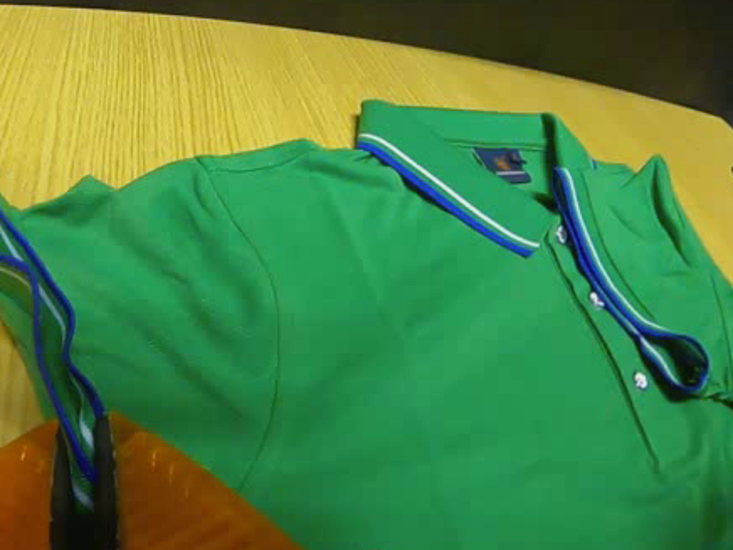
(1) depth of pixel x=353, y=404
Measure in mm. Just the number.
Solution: 191
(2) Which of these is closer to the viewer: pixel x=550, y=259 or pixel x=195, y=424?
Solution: pixel x=195, y=424
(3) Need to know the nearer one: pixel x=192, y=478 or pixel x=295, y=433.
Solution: pixel x=192, y=478
